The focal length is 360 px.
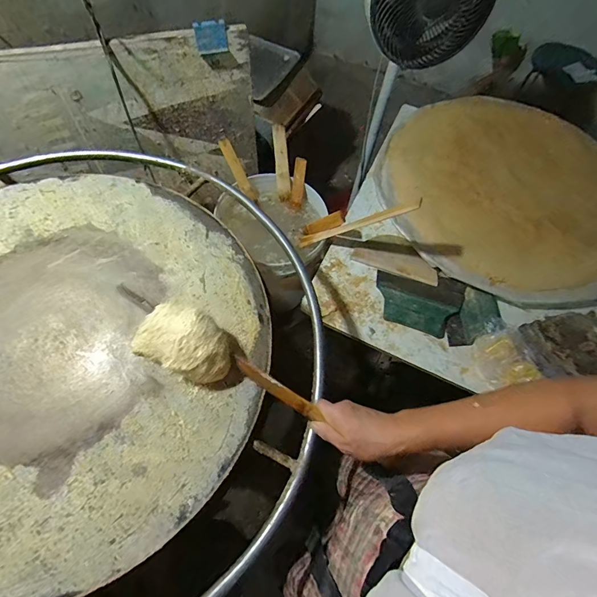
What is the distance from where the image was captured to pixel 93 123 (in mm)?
818

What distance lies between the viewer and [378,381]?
128.5cm

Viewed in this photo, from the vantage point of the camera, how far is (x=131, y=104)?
32.14 inches

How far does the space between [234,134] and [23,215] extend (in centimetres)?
55.0

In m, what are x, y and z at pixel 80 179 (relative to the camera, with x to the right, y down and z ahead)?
(-0.412, -0.225, 0.670)

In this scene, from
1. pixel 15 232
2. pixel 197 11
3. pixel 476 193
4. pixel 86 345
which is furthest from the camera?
pixel 197 11

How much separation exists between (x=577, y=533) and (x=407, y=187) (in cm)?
86.6

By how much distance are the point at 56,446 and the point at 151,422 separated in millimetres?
120

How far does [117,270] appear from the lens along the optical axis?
58.3cm

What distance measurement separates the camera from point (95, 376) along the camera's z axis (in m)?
0.513

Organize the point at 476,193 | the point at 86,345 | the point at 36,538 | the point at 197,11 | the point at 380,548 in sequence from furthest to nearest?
the point at 197,11, the point at 476,193, the point at 86,345, the point at 36,538, the point at 380,548

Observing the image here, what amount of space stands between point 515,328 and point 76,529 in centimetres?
84.3

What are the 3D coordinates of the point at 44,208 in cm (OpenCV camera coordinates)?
(-44.6, -15.8, 62.4)

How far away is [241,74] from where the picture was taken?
0.849m

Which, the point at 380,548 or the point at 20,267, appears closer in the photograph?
the point at 380,548

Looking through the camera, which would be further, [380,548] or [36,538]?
[36,538]

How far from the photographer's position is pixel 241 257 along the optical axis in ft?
2.036

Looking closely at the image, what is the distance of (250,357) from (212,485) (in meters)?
0.179

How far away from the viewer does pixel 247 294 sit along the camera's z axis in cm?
59.3

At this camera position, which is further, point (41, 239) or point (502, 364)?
point (502, 364)

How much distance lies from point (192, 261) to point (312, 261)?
1.197ft

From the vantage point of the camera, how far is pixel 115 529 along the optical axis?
0.440 meters

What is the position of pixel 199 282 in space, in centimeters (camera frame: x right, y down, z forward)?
(-16.5, -2.6, 59.1)
